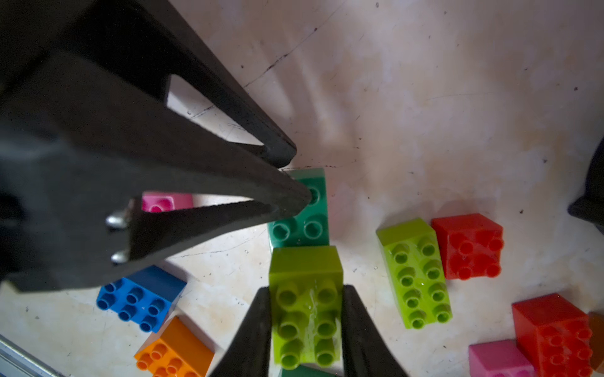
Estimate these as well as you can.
Suppose a robot must pull the red four-stud block at (470, 241), not push it, so it ends up further off-centre in the image. Which side of the red four-stud block at (470, 241) should the gripper hold, right or left?
Answer: right
After rotating the image a quarter turn to the right, would the blue brick at (143, 295) sit below or above the lime brick at (410, 245)?
Answer: above
If this photo were mirrored left to right, would the lime brick at (410, 245) end up on the left half?
Answer: yes
If the red four-stud block at (470, 241) rolls and bumps the orange brick at (173, 354), does the orange brick at (173, 354) get pushed left or right as the camera sees it?
Answer: left
If a horizontal line swept up the image from its bottom edge, which would it touch first, the orange brick at (173, 354) or the red four-stud block at (470, 241)?
Answer: the orange brick
